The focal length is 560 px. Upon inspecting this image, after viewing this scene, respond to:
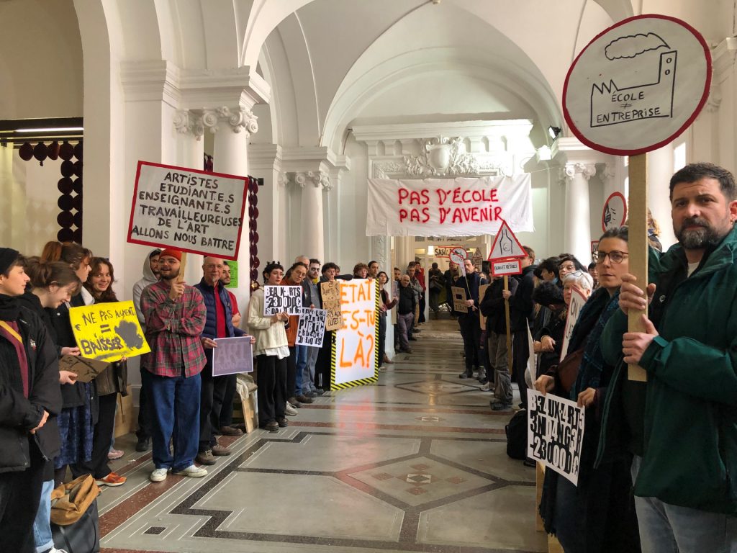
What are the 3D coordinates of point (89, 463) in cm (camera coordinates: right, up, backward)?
(-212, -142, -425)

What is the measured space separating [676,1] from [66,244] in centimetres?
666

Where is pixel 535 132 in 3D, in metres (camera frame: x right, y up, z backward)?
(4.04, 3.48, -13.54)

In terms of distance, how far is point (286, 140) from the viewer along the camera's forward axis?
1223cm

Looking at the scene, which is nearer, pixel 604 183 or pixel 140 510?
pixel 140 510

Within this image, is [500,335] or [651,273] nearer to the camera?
[651,273]

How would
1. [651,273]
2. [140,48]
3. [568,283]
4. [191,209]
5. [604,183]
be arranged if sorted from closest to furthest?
[651,273] → [568,283] → [191,209] → [140,48] → [604,183]

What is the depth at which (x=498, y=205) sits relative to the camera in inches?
450

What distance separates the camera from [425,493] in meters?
4.27

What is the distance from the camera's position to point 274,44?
1143 cm

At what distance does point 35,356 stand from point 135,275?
3.80m

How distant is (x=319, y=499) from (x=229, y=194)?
2.45 m

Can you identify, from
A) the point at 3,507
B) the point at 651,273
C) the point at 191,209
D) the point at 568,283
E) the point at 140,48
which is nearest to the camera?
the point at 651,273

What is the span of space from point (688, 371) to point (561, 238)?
12.1 meters

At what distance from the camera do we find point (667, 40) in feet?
6.08

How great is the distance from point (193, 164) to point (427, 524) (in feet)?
17.1

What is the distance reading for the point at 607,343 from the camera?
6.67ft

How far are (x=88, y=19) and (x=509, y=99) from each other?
33.0 ft

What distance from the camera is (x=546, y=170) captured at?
1342 centimetres

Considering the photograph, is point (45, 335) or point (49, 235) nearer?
point (45, 335)

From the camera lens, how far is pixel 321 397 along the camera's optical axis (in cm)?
780

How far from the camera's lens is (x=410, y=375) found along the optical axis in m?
9.60

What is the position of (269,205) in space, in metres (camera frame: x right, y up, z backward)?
(-2.08, 1.49, -11.77)
